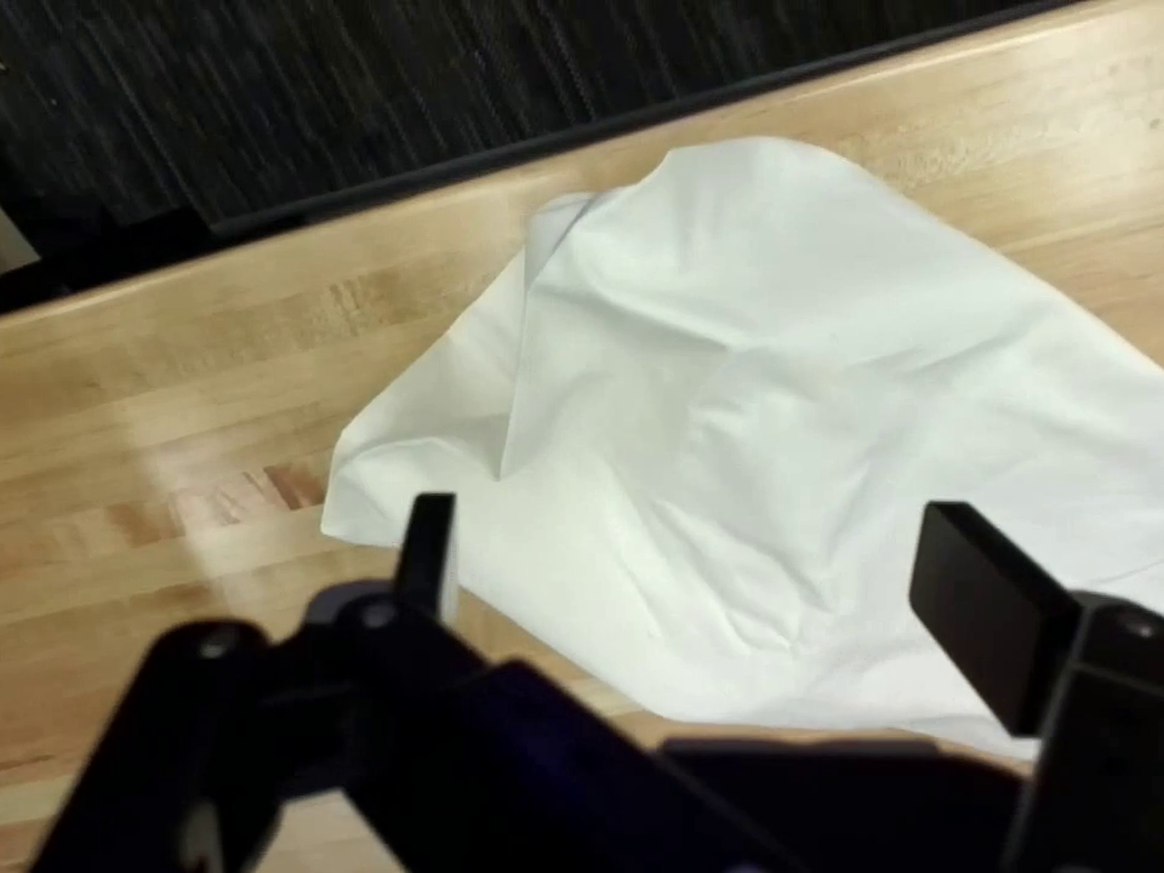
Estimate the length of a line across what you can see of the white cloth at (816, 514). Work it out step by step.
Actual span ≈ 21.4 cm
Edge pixels: (702, 723), (967, 238)
Span in the image = √((967 − 702)² + (723 − 238)²) = 553 px
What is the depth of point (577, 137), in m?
1.366
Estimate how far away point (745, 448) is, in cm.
30.4
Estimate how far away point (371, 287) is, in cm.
41.5
